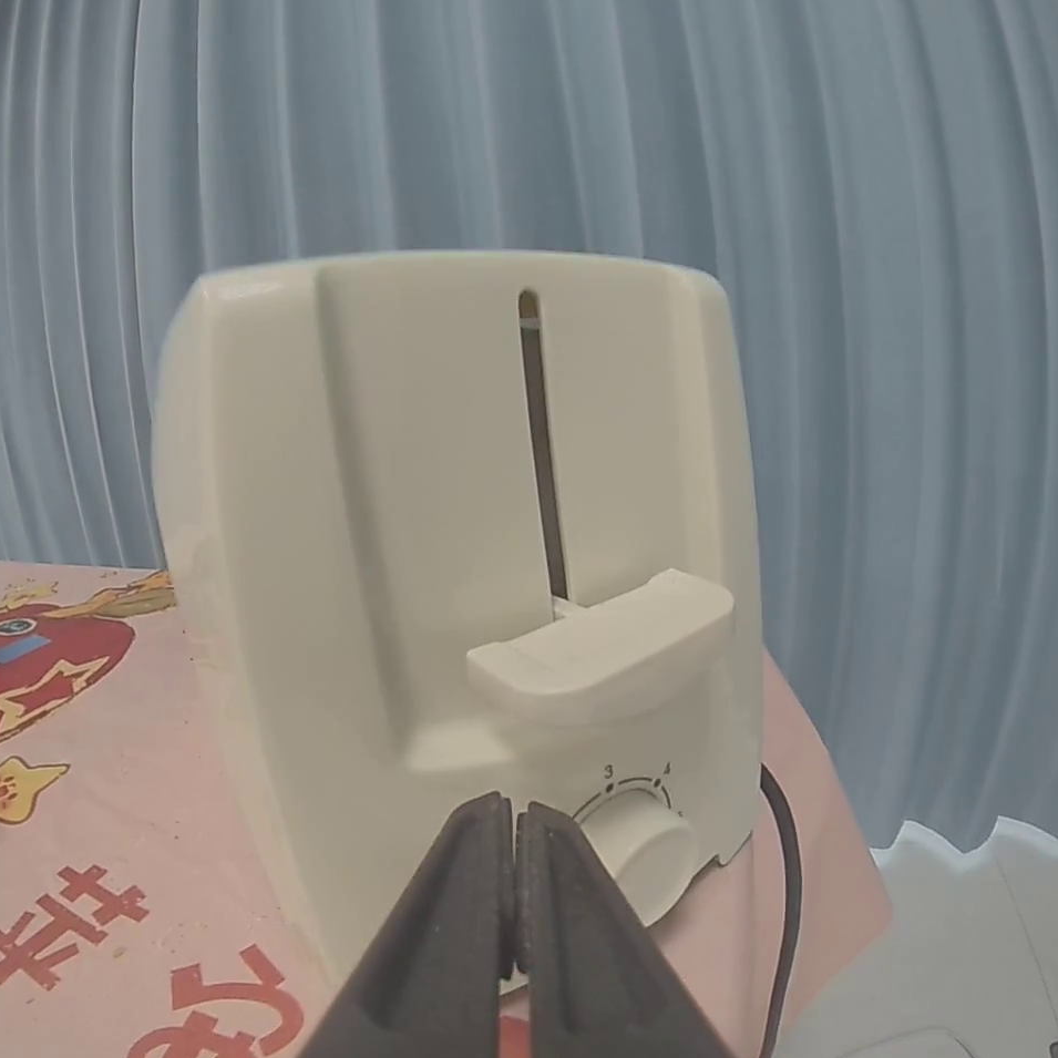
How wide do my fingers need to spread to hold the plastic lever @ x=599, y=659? 2.1 cm.
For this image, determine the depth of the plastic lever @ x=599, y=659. 9.6 cm.
